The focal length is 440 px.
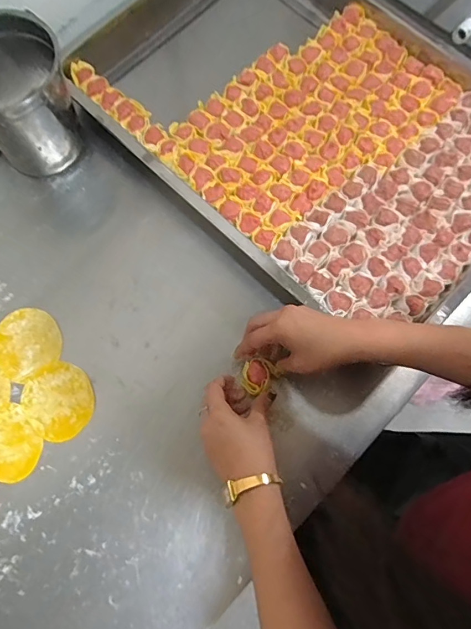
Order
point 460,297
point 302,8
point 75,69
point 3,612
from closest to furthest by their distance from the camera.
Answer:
1. point 3,612
2. point 460,297
3. point 75,69
4. point 302,8

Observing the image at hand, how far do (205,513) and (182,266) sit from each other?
29.4cm

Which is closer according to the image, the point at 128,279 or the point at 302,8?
the point at 128,279

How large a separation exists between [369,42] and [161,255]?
40.3cm

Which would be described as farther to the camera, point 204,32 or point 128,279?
point 204,32

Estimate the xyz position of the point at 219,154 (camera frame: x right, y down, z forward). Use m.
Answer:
(-0.021, -0.200, 0.575)

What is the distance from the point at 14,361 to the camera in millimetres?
515

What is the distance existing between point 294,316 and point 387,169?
0.845 feet

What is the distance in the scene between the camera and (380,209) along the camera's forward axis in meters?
0.55

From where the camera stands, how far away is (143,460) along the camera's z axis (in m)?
0.48

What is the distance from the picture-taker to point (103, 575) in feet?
1.46

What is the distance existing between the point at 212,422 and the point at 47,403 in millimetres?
208

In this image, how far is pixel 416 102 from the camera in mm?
602

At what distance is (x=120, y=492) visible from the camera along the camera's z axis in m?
0.47

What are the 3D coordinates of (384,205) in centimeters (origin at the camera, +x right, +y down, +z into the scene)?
(18.0, -13.0, 55.5)

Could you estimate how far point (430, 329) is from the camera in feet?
1.33

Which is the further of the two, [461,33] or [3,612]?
[461,33]

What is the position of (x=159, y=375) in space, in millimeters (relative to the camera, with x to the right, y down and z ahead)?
(-90, 73, 515)

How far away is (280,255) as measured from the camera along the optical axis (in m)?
0.54

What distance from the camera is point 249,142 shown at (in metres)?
0.58

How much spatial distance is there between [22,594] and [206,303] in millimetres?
377

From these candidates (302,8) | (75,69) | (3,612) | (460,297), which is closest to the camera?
(3,612)

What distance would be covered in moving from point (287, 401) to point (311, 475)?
0.282 feet
